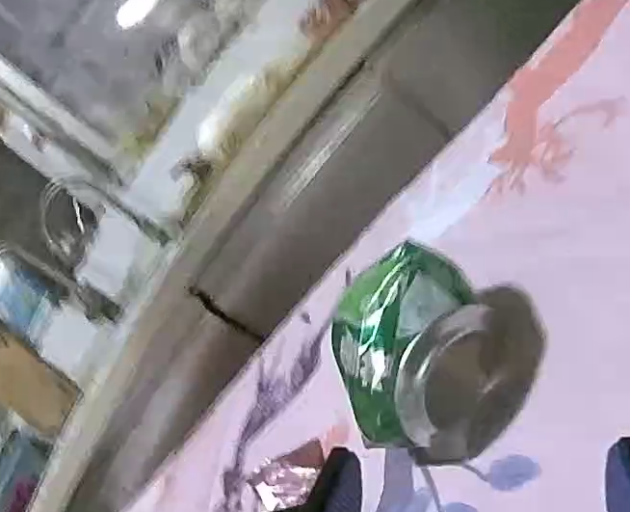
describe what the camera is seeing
A crumpled green can lies on a pink printed surface near a shiny scrap, with a grey panel and blurry clutter behind it.
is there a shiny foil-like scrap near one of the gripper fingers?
Yes, there's a crinkled shiny scrap beside the left finger.
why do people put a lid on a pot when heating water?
It traps heat and steam so the water boils sooner.
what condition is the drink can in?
crushed and dented
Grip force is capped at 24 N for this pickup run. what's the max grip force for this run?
24 N
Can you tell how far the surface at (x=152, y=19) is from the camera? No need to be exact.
Its depth is about 1.35 m.
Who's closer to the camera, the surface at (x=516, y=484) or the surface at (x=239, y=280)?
Looks like the surface at (x=516, y=484).
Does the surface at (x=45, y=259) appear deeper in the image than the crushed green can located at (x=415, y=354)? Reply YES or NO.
YES
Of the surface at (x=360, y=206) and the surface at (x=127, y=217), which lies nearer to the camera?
That would be the surface at (x=360, y=206).
